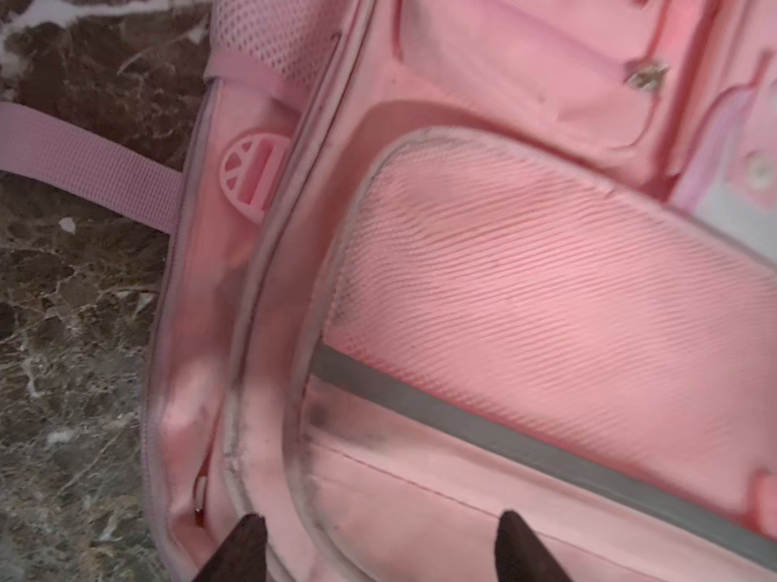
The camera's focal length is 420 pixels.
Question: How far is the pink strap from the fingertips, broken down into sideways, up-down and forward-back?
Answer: left by 13.3 centimeters, then up by 5.6 centimeters, then forward by 11.7 centimeters

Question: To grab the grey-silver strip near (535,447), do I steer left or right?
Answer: right

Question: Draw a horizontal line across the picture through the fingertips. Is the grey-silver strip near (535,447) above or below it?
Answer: above

